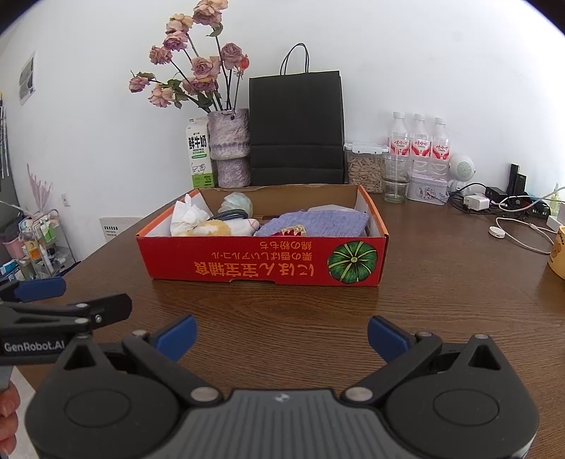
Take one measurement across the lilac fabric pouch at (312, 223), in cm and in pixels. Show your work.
True size ~ 14.9 cm
Edge pixels: (267, 223), (367, 223)
Size in pixels = 367 - 267 = 100 px
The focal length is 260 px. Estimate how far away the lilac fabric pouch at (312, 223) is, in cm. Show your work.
Distance from the camera = focal length * true size / size in pixels = 260 * 14.9 / 100 = 38.7 cm
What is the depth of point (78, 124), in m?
0.929
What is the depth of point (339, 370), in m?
0.217
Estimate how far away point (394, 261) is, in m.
0.368
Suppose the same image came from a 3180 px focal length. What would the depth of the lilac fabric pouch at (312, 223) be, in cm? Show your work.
Distance from the camera = focal length * true size / size in pixels = 3180 * 14.9 / 100 = 473.8 cm
